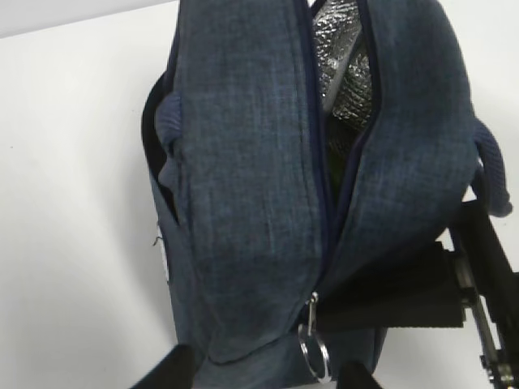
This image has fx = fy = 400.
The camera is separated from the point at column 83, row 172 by 33 cm.
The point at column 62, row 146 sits 34 cm from the camera.
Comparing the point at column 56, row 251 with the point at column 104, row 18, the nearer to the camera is the point at column 56, row 251.
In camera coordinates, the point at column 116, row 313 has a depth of 28 cm.
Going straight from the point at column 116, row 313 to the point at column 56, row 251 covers 7 cm.
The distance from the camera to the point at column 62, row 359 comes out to 26 cm.
